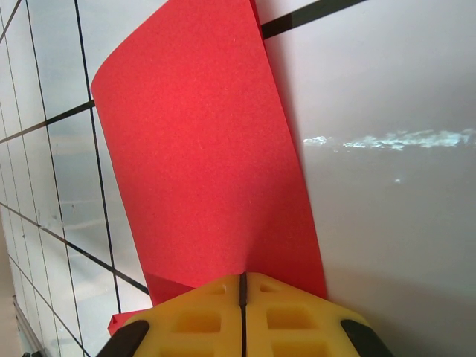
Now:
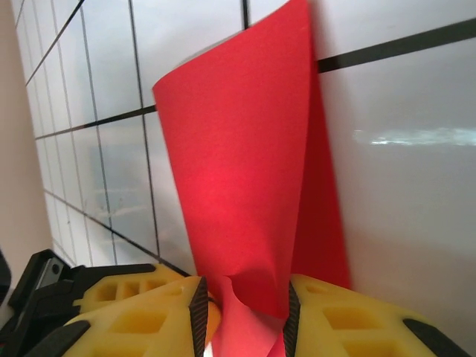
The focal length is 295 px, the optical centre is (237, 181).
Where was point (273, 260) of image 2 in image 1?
[231, 267]
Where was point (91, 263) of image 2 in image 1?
[48, 281]
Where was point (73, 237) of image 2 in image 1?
[28, 252]
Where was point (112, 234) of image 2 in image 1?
[67, 247]
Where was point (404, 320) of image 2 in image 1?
on the gripper
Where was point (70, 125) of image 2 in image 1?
[20, 128]
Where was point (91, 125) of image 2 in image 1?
[41, 125]
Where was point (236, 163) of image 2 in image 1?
[188, 155]
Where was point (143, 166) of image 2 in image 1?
[94, 168]
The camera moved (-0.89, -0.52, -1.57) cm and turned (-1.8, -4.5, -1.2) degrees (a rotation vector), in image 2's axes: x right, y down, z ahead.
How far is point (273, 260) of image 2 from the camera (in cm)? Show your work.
In image 1: (231, 267)
Lens distortion: small
Without the rotation = (231, 267) rotated by (1.8, 4.5, 1.2) degrees = (252, 257)
Shift in x = 252 - 273 = -21 px
Pixels from centre = 252 - 237 = 15 px
Depth = (focal length * move right - pixels from centre * move ahead) / shift = (295 * (-0.89) - 15 * (-1.57)) / (-21) = (-262.55 - (-23.55)) / (-21) = -239 / (-21) = 11.4 cm
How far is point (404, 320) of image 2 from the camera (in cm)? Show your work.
In image 1: it moves with the camera, so can't triangulate
Estimated depth: about 6.2 cm
